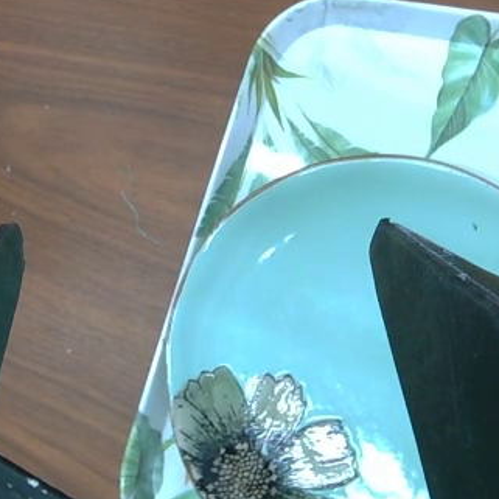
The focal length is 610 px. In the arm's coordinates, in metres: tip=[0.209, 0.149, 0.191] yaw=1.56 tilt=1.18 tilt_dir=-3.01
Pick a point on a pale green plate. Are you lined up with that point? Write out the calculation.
Pale green plate: pixel (275, 299)
Where the gripper would land if lowered vertically: (311, 285)
Offset right in the image ≈ -0.018 m
Offset up in the image ≈ -0.006 m
Image right, in the arm's axes = (cos(yaw), sin(yaw)) = (cos(1.56), sin(1.56)) = (0.011, 1.000)
Image up, in the arm's axes = (-sin(yaw), cos(yaw)) = (-1.000, 0.011)
Move = offset right × image right + offset up × image up = -0.018 × (0.011, 1.000) + (-0.006) × (-1.000, 0.011) = (0.006, -0.018) m
Target = tip + move = (0.209, 0.149) + (0.006, -0.018) = (0.215, 0.131) m
Length of the move = √(0.006² + (-0.018)²) = 0.019 m
Lined up (within 0.02 m)? 0.019 < 0.02, so yes
